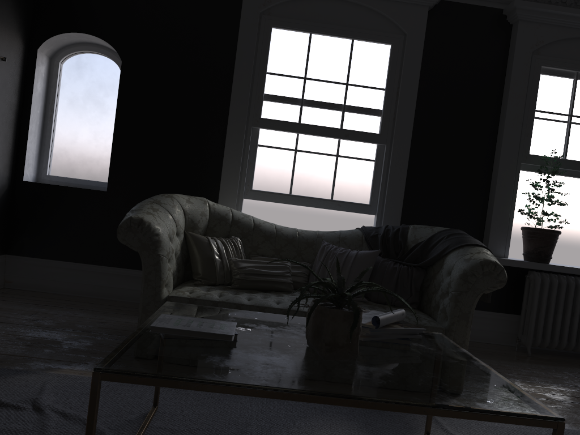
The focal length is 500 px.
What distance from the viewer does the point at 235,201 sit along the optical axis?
4.99 m

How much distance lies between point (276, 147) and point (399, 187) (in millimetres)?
1306

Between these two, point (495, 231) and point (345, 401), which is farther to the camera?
point (495, 231)

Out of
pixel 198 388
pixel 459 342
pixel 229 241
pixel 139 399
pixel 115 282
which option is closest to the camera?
pixel 198 388

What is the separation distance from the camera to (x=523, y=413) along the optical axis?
1.55 metres

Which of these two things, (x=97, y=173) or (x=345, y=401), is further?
(x=97, y=173)

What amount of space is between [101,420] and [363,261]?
2395mm

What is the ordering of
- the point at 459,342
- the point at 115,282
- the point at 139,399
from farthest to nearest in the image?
the point at 115,282 → the point at 459,342 → the point at 139,399

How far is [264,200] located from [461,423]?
287cm

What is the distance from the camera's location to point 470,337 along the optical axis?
5250 millimetres

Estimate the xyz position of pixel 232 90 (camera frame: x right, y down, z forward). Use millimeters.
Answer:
(-567, -1346, 4949)

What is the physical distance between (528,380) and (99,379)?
365cm

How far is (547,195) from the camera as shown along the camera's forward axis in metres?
5.12

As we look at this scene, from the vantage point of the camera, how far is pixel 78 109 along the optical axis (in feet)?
17.6

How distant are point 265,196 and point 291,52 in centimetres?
146

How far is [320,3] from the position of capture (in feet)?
16.4

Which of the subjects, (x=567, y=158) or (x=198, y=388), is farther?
(x=567, y=158)

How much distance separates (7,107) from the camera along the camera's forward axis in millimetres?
4734

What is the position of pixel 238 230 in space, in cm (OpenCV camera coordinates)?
(-45, 2, 443)

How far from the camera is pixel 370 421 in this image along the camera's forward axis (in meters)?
2.77

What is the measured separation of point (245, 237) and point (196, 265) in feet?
1.99

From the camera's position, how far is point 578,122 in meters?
5.19

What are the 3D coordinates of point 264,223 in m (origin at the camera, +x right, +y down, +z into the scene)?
(-0.23, -0.04, 4.58)
